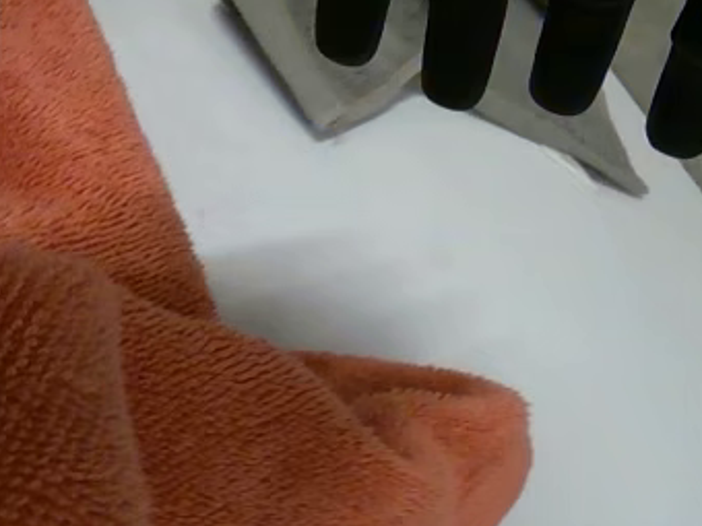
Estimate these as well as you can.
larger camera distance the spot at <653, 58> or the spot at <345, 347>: the spot at <653, 58>
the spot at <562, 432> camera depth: 32.0 cm
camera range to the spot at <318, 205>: 31.1 cm
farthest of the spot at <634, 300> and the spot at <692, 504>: the spot at <634, 300>
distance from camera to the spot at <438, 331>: 31.0 cm
